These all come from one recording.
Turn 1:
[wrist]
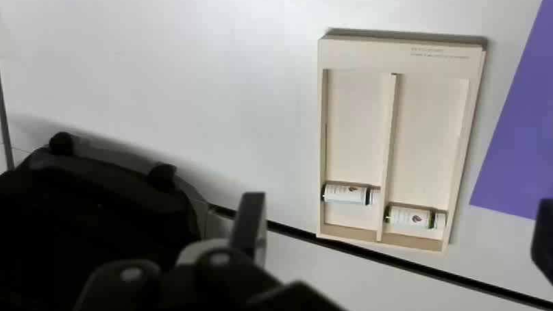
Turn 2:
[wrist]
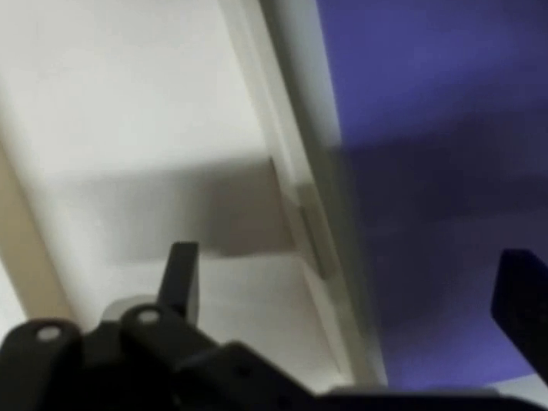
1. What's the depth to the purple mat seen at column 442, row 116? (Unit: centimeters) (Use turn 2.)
Approximately 19.0 cm.
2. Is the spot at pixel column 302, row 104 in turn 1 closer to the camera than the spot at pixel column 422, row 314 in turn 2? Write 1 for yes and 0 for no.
0
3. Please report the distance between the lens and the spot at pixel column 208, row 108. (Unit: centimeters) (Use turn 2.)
Approximately 18.0 cm.
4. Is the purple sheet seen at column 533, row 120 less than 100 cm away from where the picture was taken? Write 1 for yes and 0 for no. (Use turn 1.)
1
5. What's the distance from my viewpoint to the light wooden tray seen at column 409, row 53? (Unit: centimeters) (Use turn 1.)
Approximately 55.7 cm.
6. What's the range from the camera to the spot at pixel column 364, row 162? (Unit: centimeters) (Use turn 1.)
Approximately 66.3 cm.
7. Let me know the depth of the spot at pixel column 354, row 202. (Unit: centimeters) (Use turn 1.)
Approximately 67.2 cm.
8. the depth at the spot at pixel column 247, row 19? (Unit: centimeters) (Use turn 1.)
Approximately 61.8 cm.
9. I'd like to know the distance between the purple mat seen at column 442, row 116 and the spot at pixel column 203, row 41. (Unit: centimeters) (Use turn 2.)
Approximately 8.2 cm.
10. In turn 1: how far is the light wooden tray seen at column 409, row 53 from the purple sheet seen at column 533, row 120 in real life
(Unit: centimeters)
Approximately 17.1 cm.
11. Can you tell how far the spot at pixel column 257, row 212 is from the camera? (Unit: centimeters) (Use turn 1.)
Approximately 14.3 cm.
